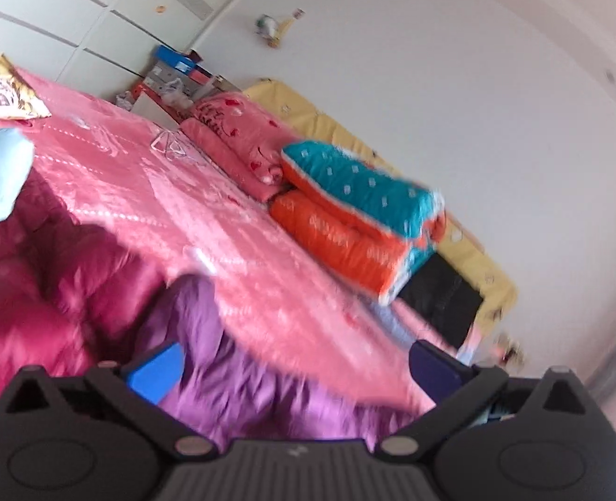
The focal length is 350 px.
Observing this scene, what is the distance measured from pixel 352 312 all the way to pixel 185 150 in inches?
36.16

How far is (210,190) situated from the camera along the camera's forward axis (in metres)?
1.13

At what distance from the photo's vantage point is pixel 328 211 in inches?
51.21

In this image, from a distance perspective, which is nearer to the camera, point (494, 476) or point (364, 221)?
point (494, 476)

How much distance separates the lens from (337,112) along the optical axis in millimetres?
1846

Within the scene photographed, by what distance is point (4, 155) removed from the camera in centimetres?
15.3

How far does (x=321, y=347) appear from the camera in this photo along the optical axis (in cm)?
77.7

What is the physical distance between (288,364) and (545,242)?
1.59 meters

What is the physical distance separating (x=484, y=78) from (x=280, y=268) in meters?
1.57

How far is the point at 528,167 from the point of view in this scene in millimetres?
1544

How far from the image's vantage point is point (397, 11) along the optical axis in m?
1.72

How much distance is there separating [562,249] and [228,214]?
1641mm

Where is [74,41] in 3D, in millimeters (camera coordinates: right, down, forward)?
(-1310, -1217, 1409)

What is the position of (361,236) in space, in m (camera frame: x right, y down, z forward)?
(0.190, -0.049, 1.254)

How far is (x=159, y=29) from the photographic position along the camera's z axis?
182.0cm

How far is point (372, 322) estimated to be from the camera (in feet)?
4.23

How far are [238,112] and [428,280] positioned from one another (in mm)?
1090

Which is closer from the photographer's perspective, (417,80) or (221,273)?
(221,273)

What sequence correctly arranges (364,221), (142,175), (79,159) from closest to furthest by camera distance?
(79,159)
(142,175)
(364,221)

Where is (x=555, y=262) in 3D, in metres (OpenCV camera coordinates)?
(1.295, 0.048, 1.504)

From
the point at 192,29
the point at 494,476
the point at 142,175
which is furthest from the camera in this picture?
the point at 192,29

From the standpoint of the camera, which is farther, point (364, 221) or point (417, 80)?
point (417, 80)

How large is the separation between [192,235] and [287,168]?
71.3cm
